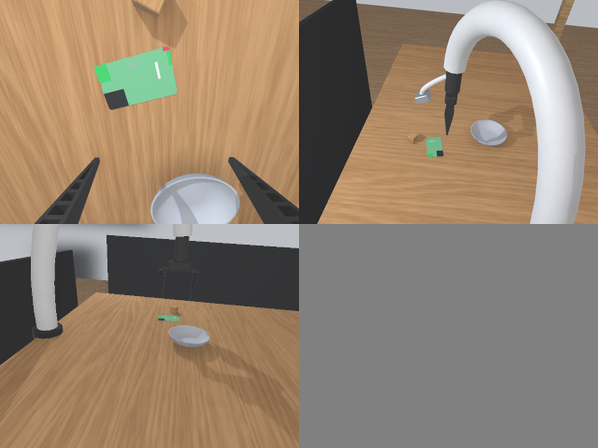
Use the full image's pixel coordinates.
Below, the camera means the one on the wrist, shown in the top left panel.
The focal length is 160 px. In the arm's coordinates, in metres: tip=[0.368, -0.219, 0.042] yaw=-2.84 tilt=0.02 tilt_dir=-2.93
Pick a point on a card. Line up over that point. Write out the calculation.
Card: at (137, 79)
Where the gripper would land: (155, 111)
Offset right in the picture ≈ -0.022 m
Offset up in the picture ≈ 0.041 m
Picture right, in the arm's axes = (cos(yaw), sin(yaw)) = (cos(-2.84), sin(-2.84)) = (-0.955, -0.297)
Picture up, in the arm's axes = (-sin(yaw), cos(yaw)) = (0.297, -0.955)
Move = offset right · picture right + offset up · picture up = -0.022 · (-0.955, -0.297) + 0.041 · (0.297, -0.955) = (0.033, -0.033) m
Goal = tip + move = (0.368, -0.219) + (0.033, -0.033) = (0.401, -0.252) m
Length of the move = √(0.033² + (-0.033)²) = 0.047 m
Lined up before the move (within 0.02 m)? 0.047 ≥ 0.02, so no
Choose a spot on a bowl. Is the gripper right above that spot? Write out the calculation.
Bowl: at (194, 205)
Where the gripper would land: (155, 111)
Offset right in the picture ≈ 0.066 m
Offset up in the picture ≈ -0.171 m
Picture right, in the arm's axes = (cos(yaw), sin(yaw)) = (cos(-2.84), sin(-2.84)) = (-0.955, -0.297)
Picture up, in the arm's axes = (-sin(yaw), cos(yaw)) = (0.297, -0.955)
Move = offset right · picture right + offset up · picture up = 0.066 · (-0.955, -0.297) + (-0.171) · (0.297, -0.955) = (-0.114, 0.144) m
Goal = tip + move = (0.368, -0.219) + (-0.114, 0.144) = (0.254, -0.075) m
Length of the move = √((-0.114)² + 0.144²) = 0.184 m
Lined up (within 0.02 m)? 0.184 ≥ 0.02, so no
